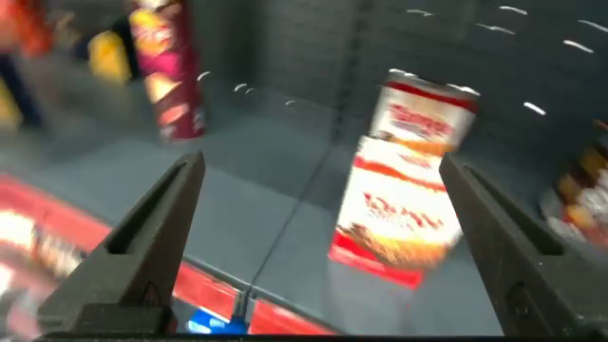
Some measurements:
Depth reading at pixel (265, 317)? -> about 30.0 centimeters
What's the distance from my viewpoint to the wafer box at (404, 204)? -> about 25.3 centimeters
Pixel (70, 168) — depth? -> about 39.2 centimeters
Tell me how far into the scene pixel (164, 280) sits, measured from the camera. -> about 8.5 centimeters
